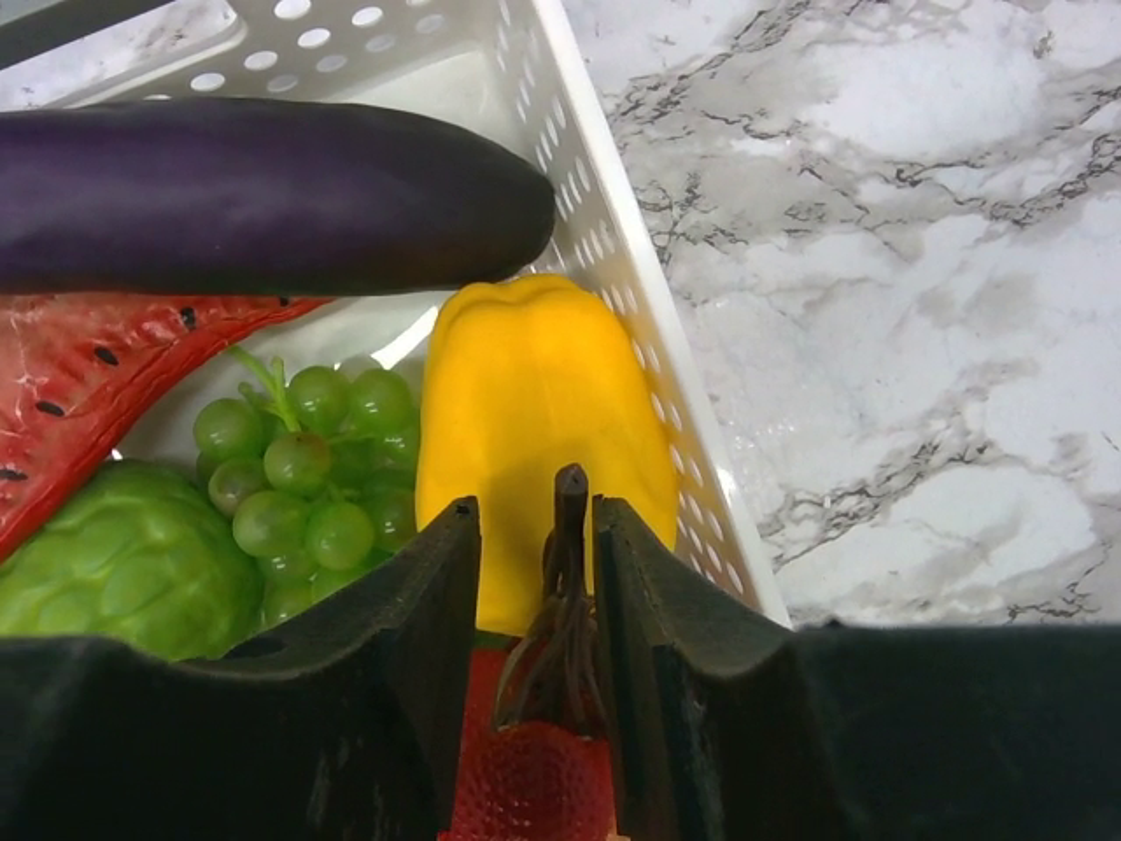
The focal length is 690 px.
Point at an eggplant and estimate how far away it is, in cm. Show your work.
Location: (197, 193)
Edge pixels: (276, 292), (278, 100)
Span in pixels = √((278 - 276)² + (292 - 100)²) = 192 px
Actual span ≈ 4.5 cm
Depth = focal length · actual span / span in pixels = 690 · 4.5 / 192 = 16.2 cm
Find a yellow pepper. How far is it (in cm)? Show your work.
Location: (535, 381)
Edge pixels: (417, 506), (641, 373)
Span in pixels = √((641 - 417)² + (506 - 373)²) = 261 px
Actual span ≈ 6.4 cm
Depth = focal length · actual span / span in pixels = 690 · 6.4 / 261 = 16.9 cm
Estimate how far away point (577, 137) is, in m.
0.146
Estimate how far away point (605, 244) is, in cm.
16.2
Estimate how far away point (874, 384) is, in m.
0.241
